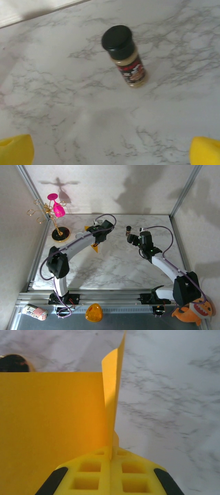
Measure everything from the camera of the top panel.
Q1. Work out how much farther the table located at (206, 29) lies from the camera than the spice jar located at (125, 55) does. [centimeters] Number only.
A1. 7.5

Q2. How far away from the viewer does the surface at (151, 111) sit? [centimeters] Number only.
A2. 27.7

Q3. does the surface at (165, 119) exceed 20 cm in distance from the camera
(yes/no)
A3. yes

Q4. The table located at (206, 29) and the spice jar located at (125, 55): distance? [centimeters] Number only.
A4. 17.0

Q5. What distance separates the surface at (110, 23) from the camera? [centimeters] Number only.
A5. 39.7

Q6. Guess how far the surface at (55, 147) is from the lens. [centimeters] Number only.
A6. 30.5

Q7. Need depth of the surface at (61, 107) from the camera. [centimeters] Number only.
A7. 33.8

Q8. How far is the surface at (61, 107) located from the surface at (140, 89)? [centimeters] Number only.
A8. 14.4

